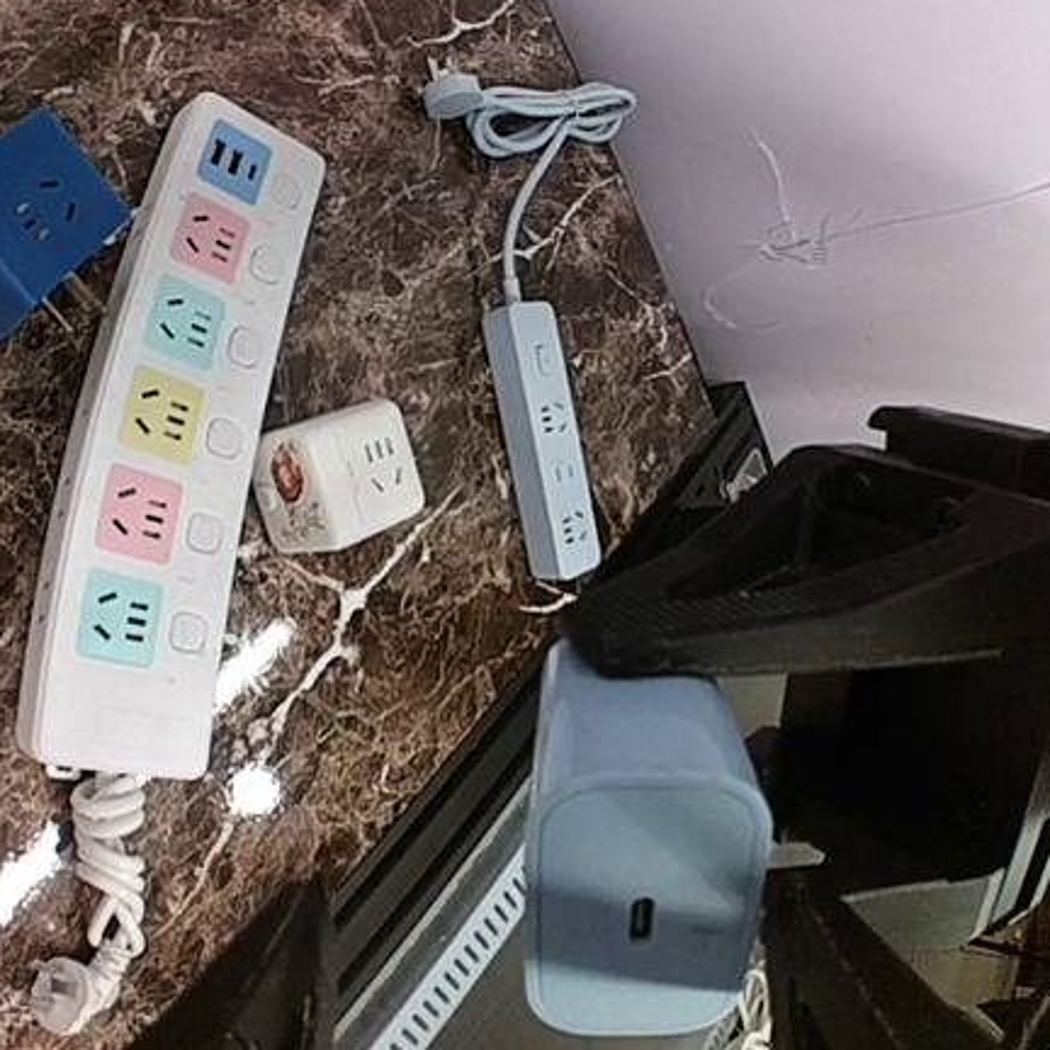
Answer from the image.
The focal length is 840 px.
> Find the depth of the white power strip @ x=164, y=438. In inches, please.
Approximately 12.5 inches.
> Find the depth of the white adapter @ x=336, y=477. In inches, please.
Approximately 13.8 inches.
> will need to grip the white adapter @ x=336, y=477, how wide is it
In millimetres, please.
Approximately 75 millimetres.
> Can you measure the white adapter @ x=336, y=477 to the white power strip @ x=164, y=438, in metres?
Approximately 0.076 metres.
